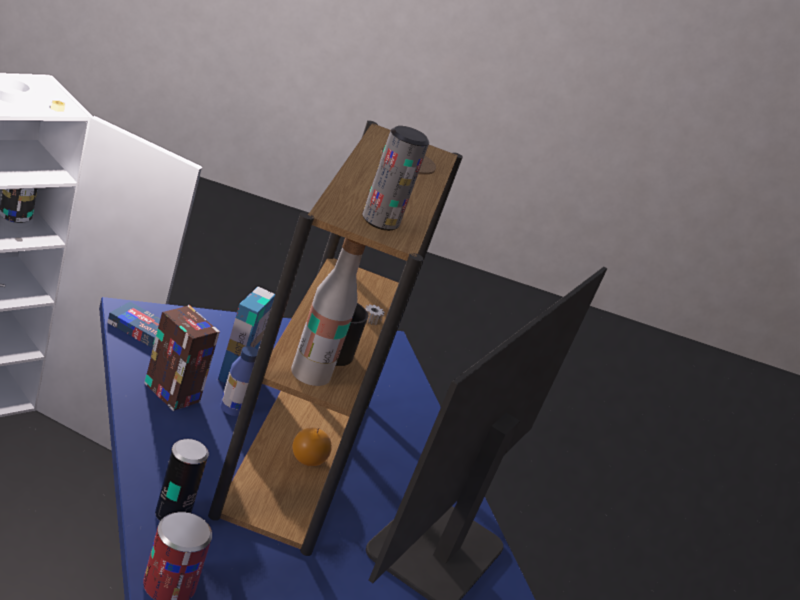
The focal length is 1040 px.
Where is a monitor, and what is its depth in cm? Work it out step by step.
Position in the image: (474, 455)
Edges: (413, 589), (566, 294)
Span in the image = sqrt((566 - 413)^2 + (589 - 294)^2) = 332 px
True span ≈ 51.2 cm
Distance from the camera = focal length * true span / span in the image = 1040 * 51.2 / 332 = 160.4 cm
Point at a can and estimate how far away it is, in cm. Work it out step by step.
Position in the image: (177, 557)
Edges: (151, 550), (202, 565)
Span in the image = sqrt((202 - 151)^2 + (565 - 550)^2) = 53 px
True span ≈ 7.1 cm
Distance from the camera = focal length * true span / span in the image = 1040 * 7.1 / 53 = 139.3 cm
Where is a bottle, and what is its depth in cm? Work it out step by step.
Position in the image: (329, 319)
Edges: (312, 306), (351, 319)
Span in the image = sqrt((351 - 312)^2 + (319 - 306)^2) = 41 px
True span ≈ 5.7 cm
Distance from the camera = focal length * true span / span in the image = 1040 * 5.7 / 41 = 144.6 cm
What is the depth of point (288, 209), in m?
4.638
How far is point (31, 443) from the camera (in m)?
2.869
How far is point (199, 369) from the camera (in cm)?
178.9
